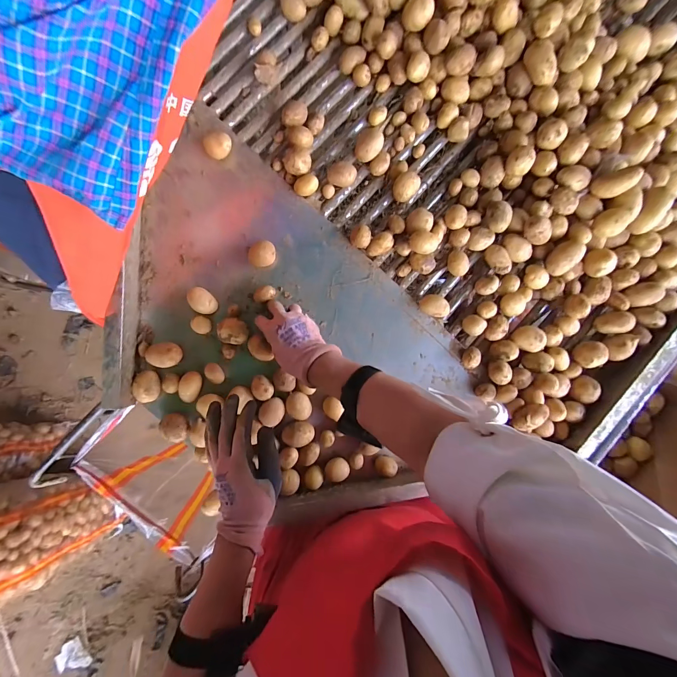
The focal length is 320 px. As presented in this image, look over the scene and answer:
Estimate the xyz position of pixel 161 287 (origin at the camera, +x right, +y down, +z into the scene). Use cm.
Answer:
(-29.1, -8.4, 53.3)

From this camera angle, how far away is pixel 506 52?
549mm

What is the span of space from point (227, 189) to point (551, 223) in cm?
55.0

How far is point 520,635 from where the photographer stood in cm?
20.0

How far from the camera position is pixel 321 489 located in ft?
1.705

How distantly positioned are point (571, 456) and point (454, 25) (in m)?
0.672

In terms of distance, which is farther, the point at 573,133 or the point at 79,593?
the point at 79,593

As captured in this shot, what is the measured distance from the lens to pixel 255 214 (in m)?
0.548

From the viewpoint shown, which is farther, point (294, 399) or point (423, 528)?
point (294, 399)

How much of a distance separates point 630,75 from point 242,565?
998mm

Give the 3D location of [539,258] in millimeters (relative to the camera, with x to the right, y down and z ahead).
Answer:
(352, -141, 569)

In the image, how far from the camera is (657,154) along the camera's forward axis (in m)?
0.571

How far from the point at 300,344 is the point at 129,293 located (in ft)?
0.906

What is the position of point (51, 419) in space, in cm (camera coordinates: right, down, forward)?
(-105.2, 29.6, 118.9)

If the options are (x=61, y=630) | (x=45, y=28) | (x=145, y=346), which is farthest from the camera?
(x=61, y=630)

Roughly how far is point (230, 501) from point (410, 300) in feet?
1.335

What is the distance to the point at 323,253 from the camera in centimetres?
55.6

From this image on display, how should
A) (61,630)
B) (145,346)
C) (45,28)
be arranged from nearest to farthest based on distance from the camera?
(45,28) → (145,346) → (61,630)

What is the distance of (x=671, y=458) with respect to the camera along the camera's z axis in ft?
2.337

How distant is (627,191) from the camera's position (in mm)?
542

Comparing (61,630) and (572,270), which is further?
(61,630)

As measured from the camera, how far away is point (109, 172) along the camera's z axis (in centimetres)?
30.4

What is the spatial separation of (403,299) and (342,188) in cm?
21.8
